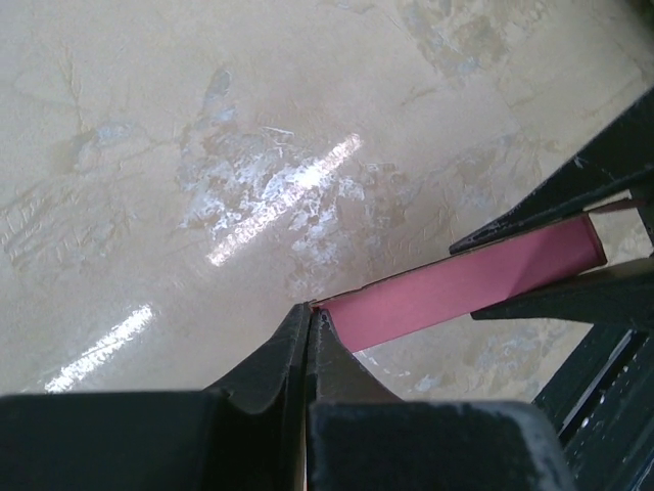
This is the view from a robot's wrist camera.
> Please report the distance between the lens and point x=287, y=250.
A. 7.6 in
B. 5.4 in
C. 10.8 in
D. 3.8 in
C. 10.8 in
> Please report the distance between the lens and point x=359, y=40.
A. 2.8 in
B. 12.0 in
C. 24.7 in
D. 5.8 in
B. 12.0 in
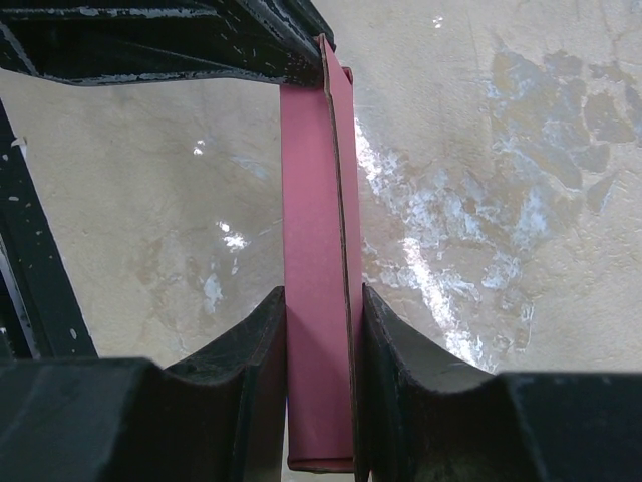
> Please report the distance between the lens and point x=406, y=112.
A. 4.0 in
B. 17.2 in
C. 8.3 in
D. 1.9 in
C. 8.3 in
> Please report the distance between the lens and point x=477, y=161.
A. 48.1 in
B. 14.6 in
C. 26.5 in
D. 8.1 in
D. 8.1 in
